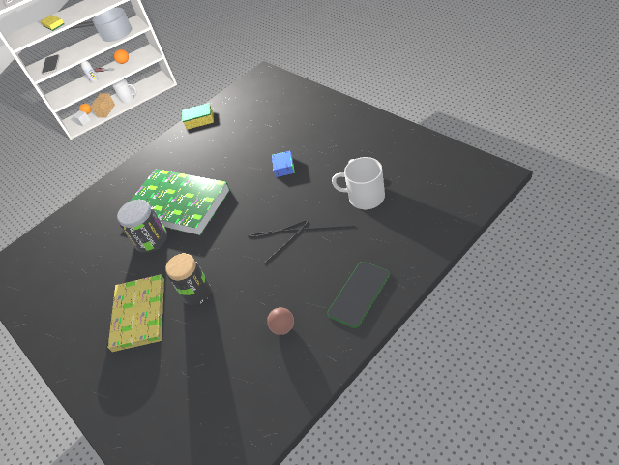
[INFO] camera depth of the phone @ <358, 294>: 1.14 m.
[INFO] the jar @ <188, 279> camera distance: 1.14 m.
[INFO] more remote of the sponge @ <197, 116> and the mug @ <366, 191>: The sponge.
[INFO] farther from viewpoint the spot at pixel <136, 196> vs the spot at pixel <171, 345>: The spot at pixel <136, 196>.
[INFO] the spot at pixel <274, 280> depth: 1.22 m.
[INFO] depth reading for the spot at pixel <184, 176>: 1.46 m.
